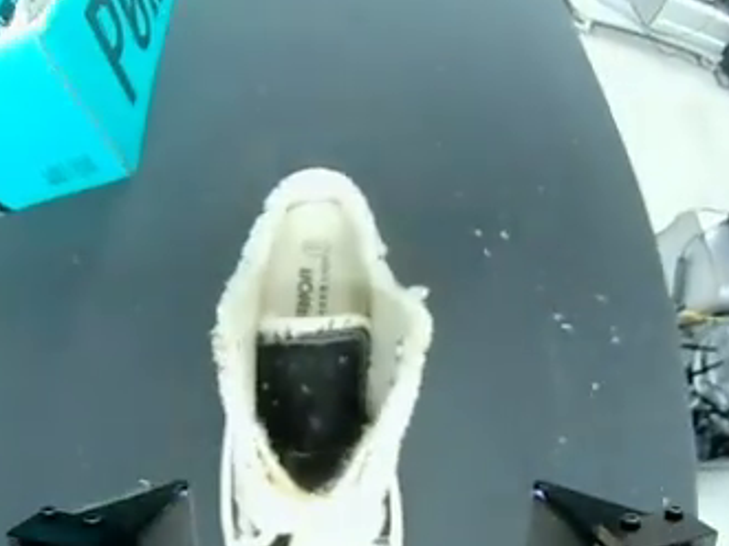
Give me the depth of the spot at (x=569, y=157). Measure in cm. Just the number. 34.0
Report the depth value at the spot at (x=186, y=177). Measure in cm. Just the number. 31.9
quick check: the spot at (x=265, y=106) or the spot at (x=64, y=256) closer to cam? spot at (x=64, y=256)
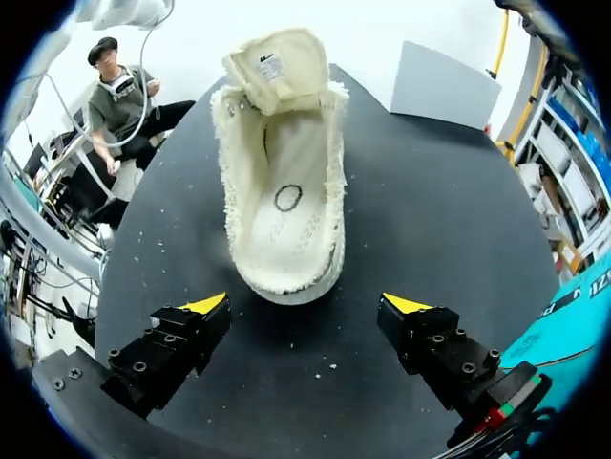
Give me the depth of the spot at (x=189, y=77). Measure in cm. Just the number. 105.6
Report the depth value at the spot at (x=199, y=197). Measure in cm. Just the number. 19.2
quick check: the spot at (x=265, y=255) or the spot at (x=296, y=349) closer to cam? spot at (x=296, y=349)
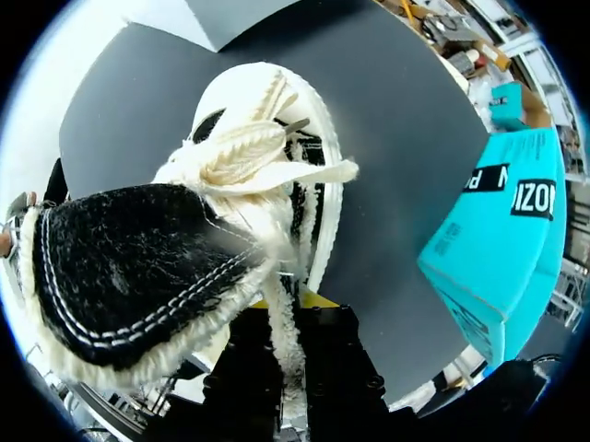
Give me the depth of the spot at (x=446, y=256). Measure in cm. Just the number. 17.0
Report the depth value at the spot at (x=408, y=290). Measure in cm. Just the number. 22.5
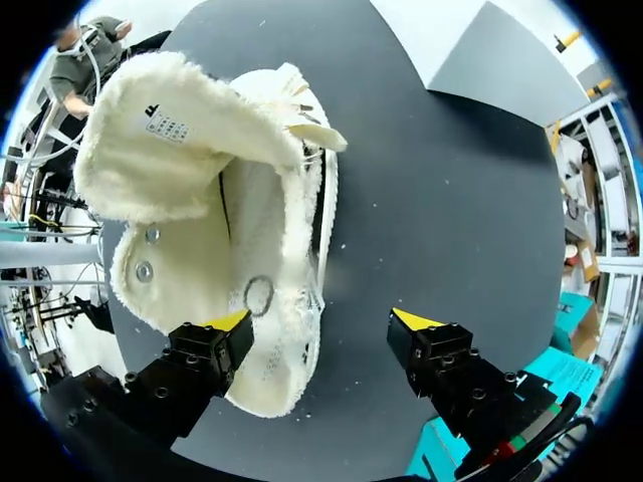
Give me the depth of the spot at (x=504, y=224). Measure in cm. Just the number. 16.6
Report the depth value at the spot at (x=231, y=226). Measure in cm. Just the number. 15.2
